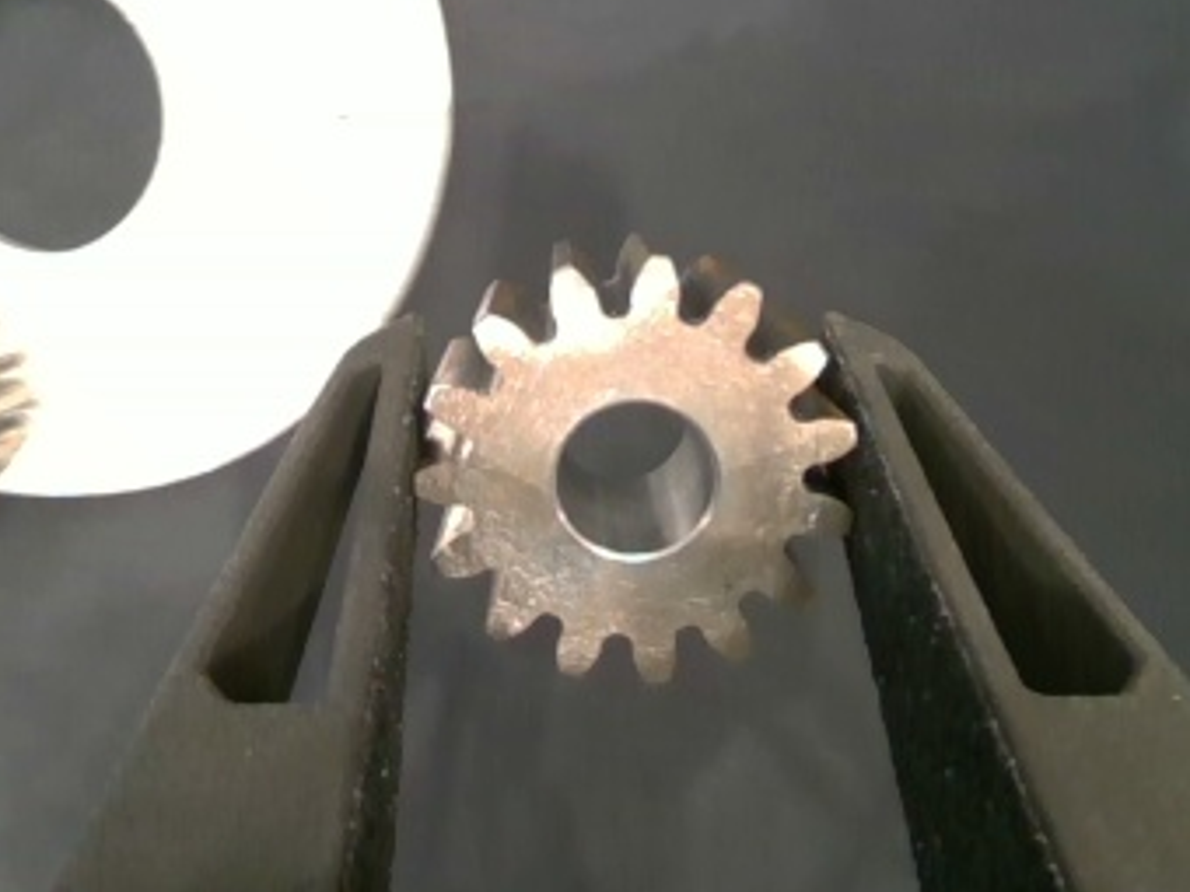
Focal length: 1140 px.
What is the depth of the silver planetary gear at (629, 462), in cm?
11.1
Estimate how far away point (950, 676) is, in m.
0.083
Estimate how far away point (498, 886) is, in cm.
22.9
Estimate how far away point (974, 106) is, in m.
0.202
